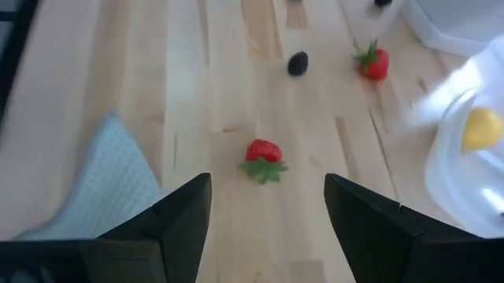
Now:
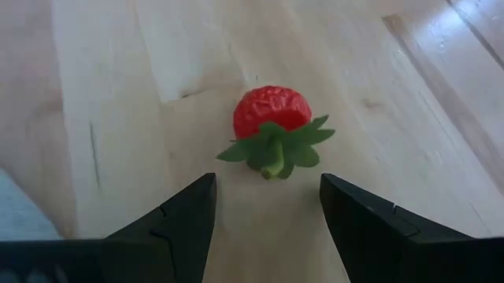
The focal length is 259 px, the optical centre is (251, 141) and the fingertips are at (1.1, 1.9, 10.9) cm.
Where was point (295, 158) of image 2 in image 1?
[269, 175]
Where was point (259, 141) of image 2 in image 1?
[255, 164]
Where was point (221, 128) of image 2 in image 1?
[239, 152]
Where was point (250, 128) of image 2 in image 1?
[253, 157]
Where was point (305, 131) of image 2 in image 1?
[276, 164]
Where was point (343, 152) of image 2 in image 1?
[292, 179]
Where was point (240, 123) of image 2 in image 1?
[249, 154]
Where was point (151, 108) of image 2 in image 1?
[206, 133]
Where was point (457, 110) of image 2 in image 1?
[353, 170]
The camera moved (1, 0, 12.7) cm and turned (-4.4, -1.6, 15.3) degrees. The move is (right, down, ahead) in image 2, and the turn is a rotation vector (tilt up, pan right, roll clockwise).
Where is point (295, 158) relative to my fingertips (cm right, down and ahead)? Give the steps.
In image 1: (269, 175)
Lens distortion: small
Corrected for the turn = (269, 175) rotated by (4.4, 1.6, -15.3) degrees = (282, 148)
Shift in x = 282 - 295 = -13 px
Pixels from centre = 282 - 251 = 31 px
Depth = (focal length * move right - pixels from centre * move ahead) / shift = (259 * 1 - 31 * 12.7) / (-13) = (259 - 393.7) / (-13) = -134.7 / (-13) = 10.4 cm
Right of the camera = (x - centre x) * depth / focal length = (295 - 251) * 10.4 / 259 = 1.8 cm
Down from the camera = (y - centre y) * depth / focal length = (158 - 141) * 10.4 / 259 = 0.7 cm
From the fingertips = (right, down, depth) - fingertips = (1.8, 0.7, 10.4) - (1.1, 1.9, 10.9) = (0.7, -1.2, -0.5) cm
Is that point where the fingertips would close? maybe
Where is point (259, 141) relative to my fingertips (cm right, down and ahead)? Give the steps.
In image 1: (255, 164)
Lens distortion: small
Corrected for the turn = (255, 164) rotated by (4.4, 1.6, -15.3) degrees = (265, 141)
Shift in x = 265 - 259 = 6 px, too small to triangulate
Depth by eye ≈ 9.9 cm
Right of the camera = (x - centre x) * depth / focal length = (259 - 251) * 9.9 / 259 = 0.3 cm
Down from the camera = (y - centre y) * depth / focal length = (141 - 141) * 9.9 / 259 = 0.0 cm
From the fingertips = (right, down, depth) - fingertips = (0.3, 0.0, 9.9) - (1.1, 1.9, 10.9) = (-0.8, -1.9, -1.0) cm
Is that point where the fingertips would close? no
